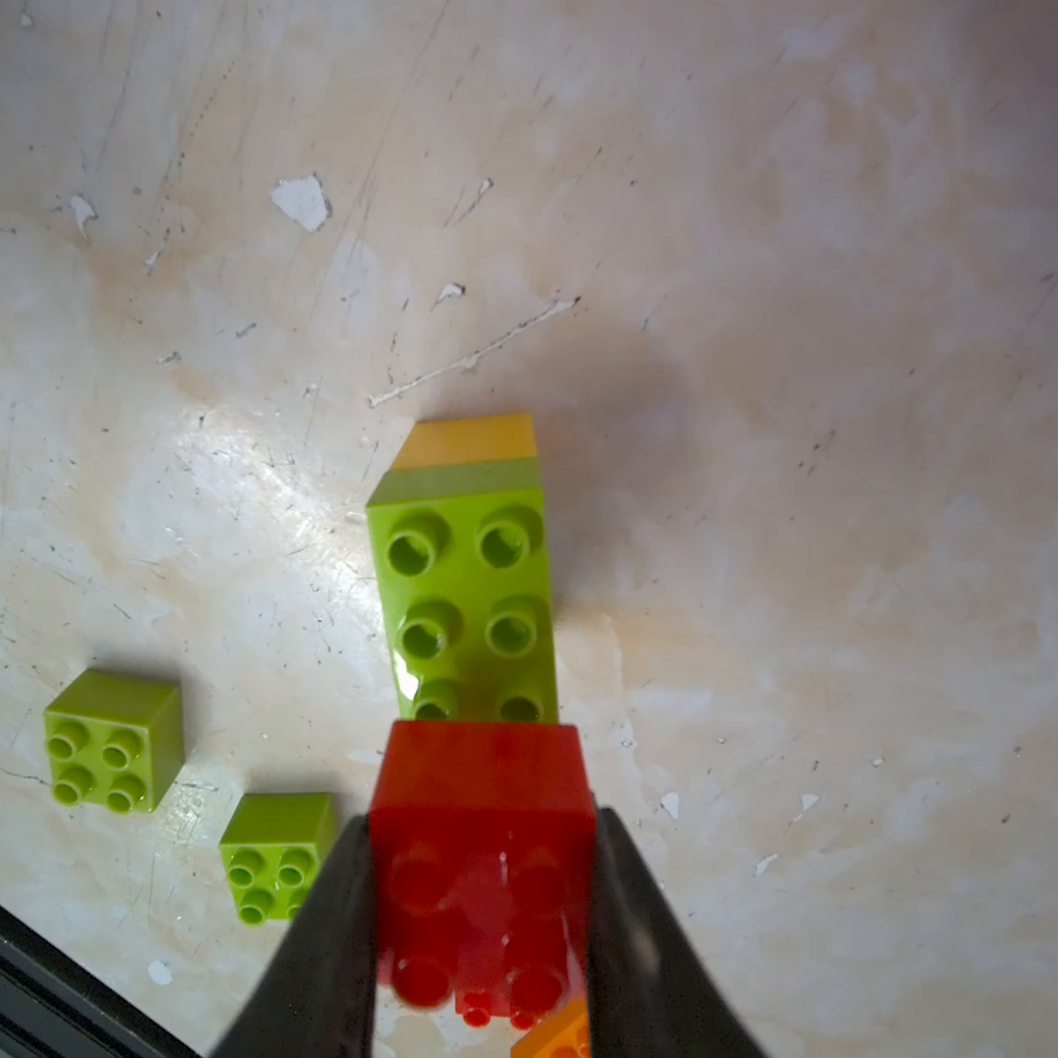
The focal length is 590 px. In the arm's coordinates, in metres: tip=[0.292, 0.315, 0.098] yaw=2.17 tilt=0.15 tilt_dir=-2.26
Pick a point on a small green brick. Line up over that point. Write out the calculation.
Small green brick: at (115, 718)
Where the gripper would land: (477, 846)
Error right in the image ≈ -0.110 m
Error up in the image ≈ -0.031 m (measured in the arm's xy plane; from this camera angle, the point appears above the landing spot)
Image right, in the arm's axes = (cos(yaw), sin(yaw)) = (cos(2.17), sin(2.17)) = (-0.564, 0.826)
Image up, in the arm's axes = (-sin(yaw), cos(yaw)) = (-0.826, -0.564)
Move = error right × image right + error up × image up = -0.110 × (-0.564, 0.826) + (-0.031) × (-0.826, -0.564) = (0.088, -0.073) m
New position = tip + move = (0.292, 0.315) + (0.088, -0.073) = (0.380, 0.242) m
Length of the move = √(0.088² + (-0.073)²) = 0.114 m
Already lined up (within 0.02 m)? 0.114 ≥ 0.02, so no
